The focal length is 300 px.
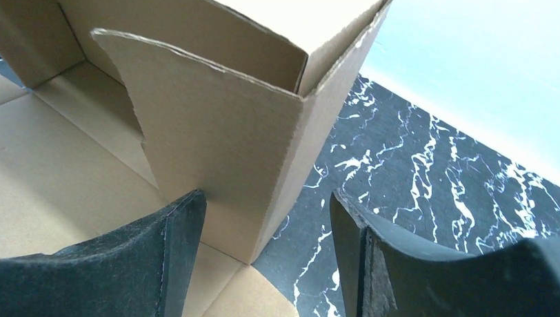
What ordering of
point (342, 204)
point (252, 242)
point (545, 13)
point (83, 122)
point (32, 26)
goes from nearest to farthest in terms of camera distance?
1. point (342, 204)
2. point (252, 242)
3. point (32, 26)
4. point (83, 122)
5. point (545, 13)

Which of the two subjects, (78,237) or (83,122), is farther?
(83,122)

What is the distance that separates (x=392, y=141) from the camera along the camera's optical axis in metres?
0.399

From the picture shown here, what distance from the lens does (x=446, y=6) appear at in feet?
1.372

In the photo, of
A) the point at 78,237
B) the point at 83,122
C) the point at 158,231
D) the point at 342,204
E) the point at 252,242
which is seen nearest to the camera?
the point at 158,231

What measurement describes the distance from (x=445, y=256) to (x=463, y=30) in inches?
18.52

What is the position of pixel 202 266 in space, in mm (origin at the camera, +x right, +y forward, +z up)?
(-58, 222, -80)

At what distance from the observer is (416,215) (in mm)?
318

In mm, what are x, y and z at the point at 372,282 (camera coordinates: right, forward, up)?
(26, 85, -35)

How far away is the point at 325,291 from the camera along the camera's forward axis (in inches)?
9.28

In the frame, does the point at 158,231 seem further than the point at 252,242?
No

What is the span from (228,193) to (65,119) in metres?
0.221

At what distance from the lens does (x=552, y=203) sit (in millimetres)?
404

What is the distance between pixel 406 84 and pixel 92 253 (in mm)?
516

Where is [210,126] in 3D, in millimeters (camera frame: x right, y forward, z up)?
(-27, 116, 12)

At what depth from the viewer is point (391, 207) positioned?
0.317m

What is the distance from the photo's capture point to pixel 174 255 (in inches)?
4.17

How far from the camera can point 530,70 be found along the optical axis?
406mm

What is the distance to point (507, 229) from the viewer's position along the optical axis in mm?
344

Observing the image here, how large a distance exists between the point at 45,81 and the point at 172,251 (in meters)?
0.279

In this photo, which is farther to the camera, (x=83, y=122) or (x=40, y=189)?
(x=83, y=122)

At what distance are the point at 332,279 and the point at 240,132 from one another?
18.1cm
